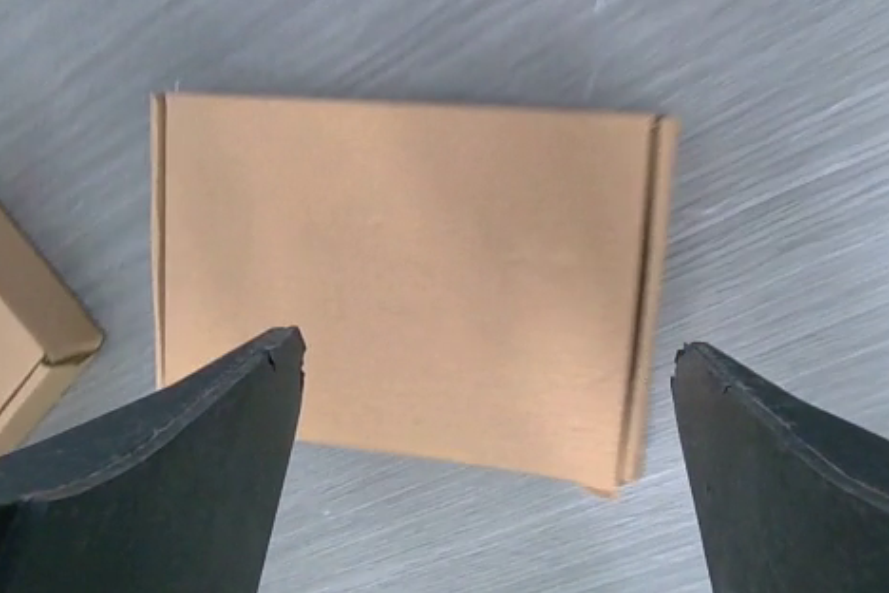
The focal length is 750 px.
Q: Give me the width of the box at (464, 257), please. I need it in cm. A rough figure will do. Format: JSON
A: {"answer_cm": 13}
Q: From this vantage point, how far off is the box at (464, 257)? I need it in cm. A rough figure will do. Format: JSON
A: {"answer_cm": 27}
